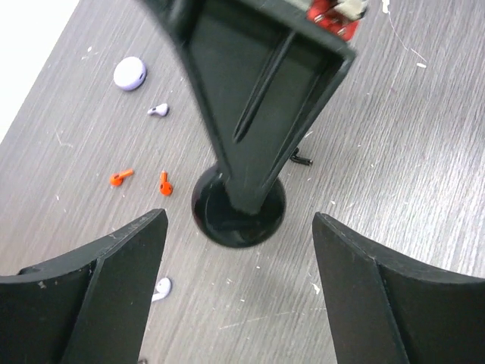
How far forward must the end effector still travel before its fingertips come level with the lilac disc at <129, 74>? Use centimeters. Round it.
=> approx. 30cm
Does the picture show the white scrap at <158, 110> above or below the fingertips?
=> above
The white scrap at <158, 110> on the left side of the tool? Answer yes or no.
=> yes
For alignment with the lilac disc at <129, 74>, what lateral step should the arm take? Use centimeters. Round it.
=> left by 16cm
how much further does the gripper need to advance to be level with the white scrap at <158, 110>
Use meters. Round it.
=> approx. 0.23m
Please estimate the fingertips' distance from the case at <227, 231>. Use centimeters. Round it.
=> approx. 1cm
